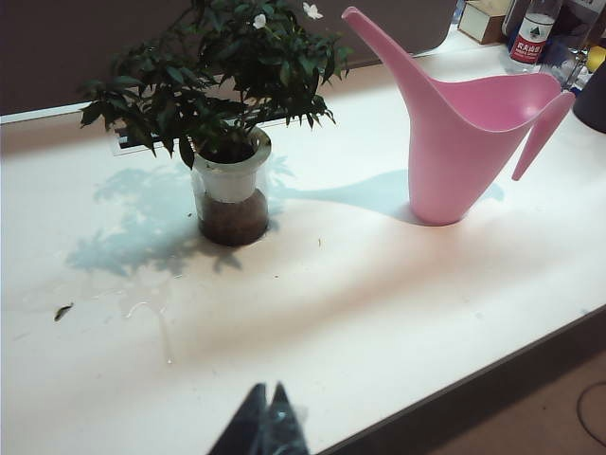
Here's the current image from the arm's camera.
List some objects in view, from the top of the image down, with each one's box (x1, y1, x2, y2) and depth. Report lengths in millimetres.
1. potted plant: [81, 0, 350, 246]; 415 mm
2. clear plastic water bottle: [509, 0, 563, 72]; 980 mm
3. cardboard box: [458, 0, 510, 45]; 1158 mm
4. pink watering can: [342, 7, 575, 226]; 512 mm

